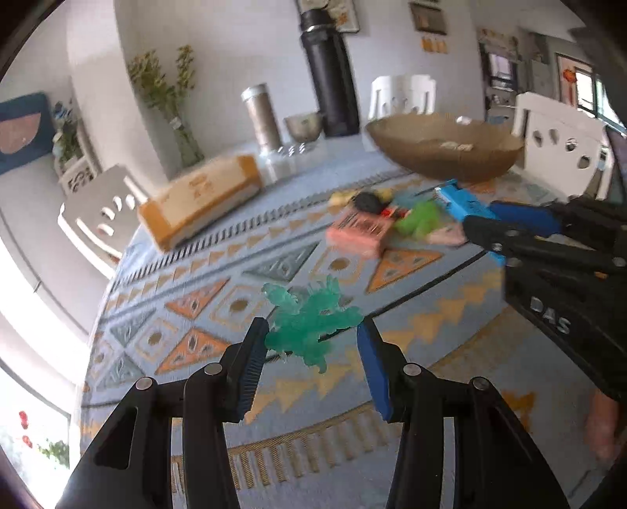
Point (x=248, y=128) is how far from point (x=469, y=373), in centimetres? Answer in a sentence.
Measured in 3D, the distance from point (x=469, y=373) to point (x=248, y=128) is 104.1 centimetres.
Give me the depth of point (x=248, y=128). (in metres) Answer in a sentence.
Along the camera's viewing axis, point (x=248, y=128) is 0.869 metres out.
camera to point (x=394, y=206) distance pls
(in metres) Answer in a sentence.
In camera coordinates, point (x=394, y=206) has a depth of 0.251 metres.
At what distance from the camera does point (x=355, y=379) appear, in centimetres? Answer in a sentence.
From the viewpoint of this photo, point (x=355, y=379) is 14.0 centimetres away.
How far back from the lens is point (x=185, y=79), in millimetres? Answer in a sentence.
The camera sees point (x=185, y=79) at a depth of 630 millimetres.
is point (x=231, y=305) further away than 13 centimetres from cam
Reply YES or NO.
YES
